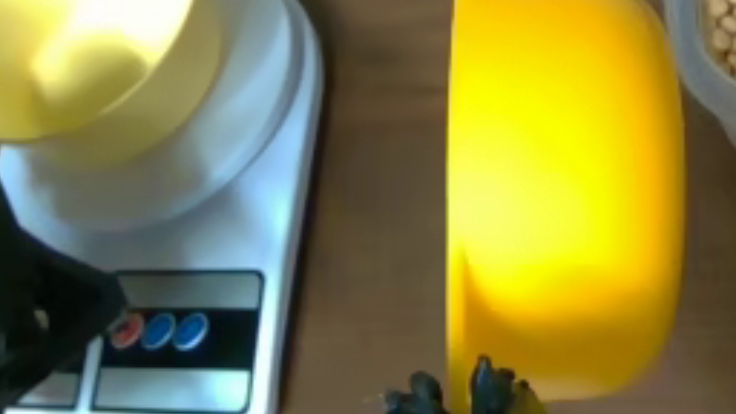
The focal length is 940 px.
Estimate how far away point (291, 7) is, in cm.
41.4
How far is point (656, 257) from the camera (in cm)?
10.9
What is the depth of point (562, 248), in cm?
10.5
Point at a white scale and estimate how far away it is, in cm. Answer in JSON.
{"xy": [179, 219], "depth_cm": 38.2}
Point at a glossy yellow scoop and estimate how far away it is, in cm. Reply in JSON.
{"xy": [564, 133], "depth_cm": 10.8}
